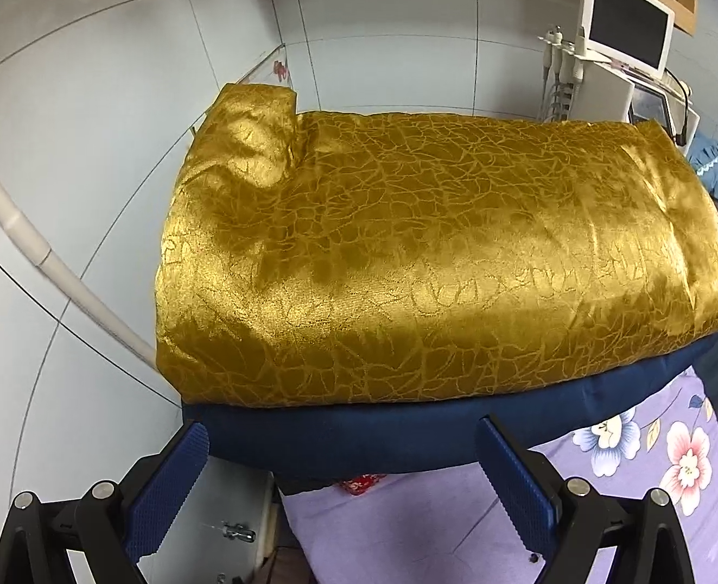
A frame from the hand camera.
[request] Which is at a greater distance from the camera, point column 272, row 433 or point column 345, row 352?
[reply] point column 272, row 433
[request] What's the camera depth reading for point column 215, row 487 (millimeters)?
[reply] ~641 millimetres
[request] How much larger is the depth of point column 311, row 179 than that of point column 202, row 202 (millimeters)?
[reply] ~47 millimetres
[request] depth of point column 438, row 437
Give it in millimeters.
[reply] ~196 millimetres
[request] How much is the distance from point column 215, row 487 to point column 272, row 433 (millimeters)?
[reply] ~657 millimetres
[request] Checking: how far is point column 337, row 436 from my camera right now (millimeters)?
[reply] ~186 millimetres
